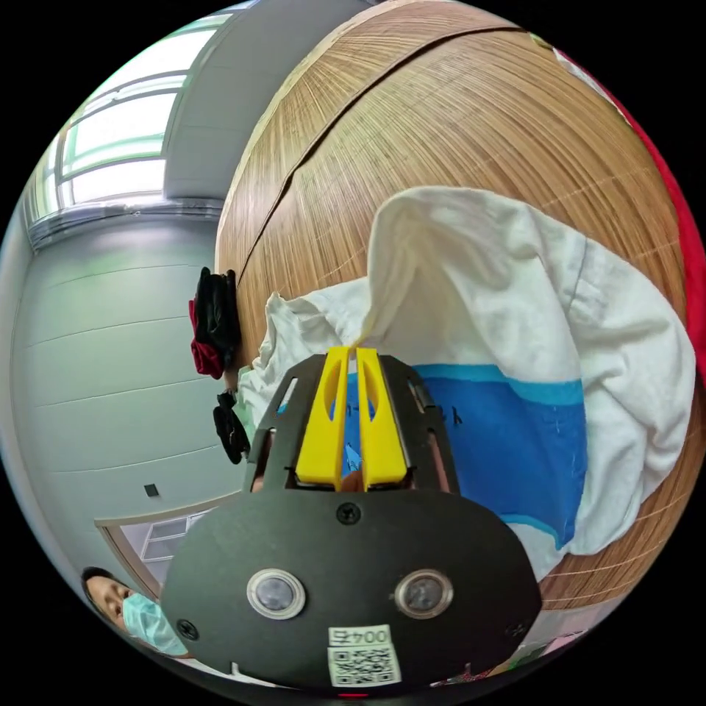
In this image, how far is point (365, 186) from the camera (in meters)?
0.204

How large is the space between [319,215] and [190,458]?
1976 millimetres

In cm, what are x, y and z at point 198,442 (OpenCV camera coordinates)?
(-131.5, 70.3, 137.4)

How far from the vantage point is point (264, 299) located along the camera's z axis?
47.9cm

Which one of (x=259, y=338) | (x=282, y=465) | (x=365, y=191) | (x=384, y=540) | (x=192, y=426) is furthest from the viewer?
(x=192, y=426)

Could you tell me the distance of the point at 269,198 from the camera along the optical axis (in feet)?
1.380

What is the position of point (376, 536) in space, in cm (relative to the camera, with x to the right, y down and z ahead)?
(0.6, 4.4, 4.0)

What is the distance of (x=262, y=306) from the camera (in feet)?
1.622

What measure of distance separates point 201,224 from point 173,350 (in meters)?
1.475

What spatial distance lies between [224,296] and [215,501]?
1.765 metres

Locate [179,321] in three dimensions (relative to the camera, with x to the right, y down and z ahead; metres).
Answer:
(-1.582, -0.340, 1.462)

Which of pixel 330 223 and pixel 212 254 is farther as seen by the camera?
pixel 212 254

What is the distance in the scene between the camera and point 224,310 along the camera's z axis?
0.661 metres

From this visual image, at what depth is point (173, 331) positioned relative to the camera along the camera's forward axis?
1418 mm

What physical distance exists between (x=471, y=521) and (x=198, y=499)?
215.0 centimetres

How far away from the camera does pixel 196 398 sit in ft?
4.776

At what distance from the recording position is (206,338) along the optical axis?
682 millimetres

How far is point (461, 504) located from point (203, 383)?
1.997 meters

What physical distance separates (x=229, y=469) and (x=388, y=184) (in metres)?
2.078

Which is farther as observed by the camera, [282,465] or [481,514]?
[282,465]

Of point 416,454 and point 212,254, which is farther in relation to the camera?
point 212,254

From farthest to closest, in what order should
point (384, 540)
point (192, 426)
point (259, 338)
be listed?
point (192, 426) > point (259, 338) > point (384, 540)

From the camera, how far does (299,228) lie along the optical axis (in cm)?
32.4
